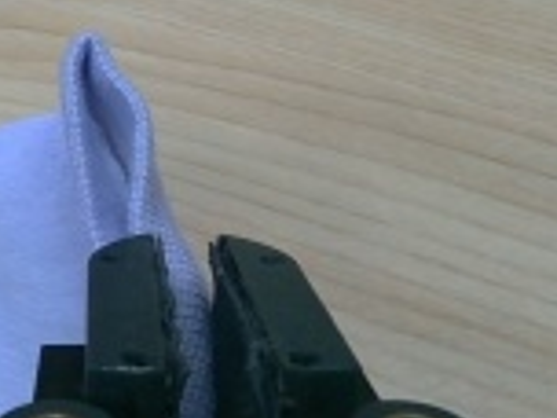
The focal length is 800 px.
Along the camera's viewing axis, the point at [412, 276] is 0.16 m out.
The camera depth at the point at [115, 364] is 0.07 m.
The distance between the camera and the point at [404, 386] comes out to 0.15 m.
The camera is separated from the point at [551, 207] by 0.17 m.
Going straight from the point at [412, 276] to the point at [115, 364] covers 0.10 m.
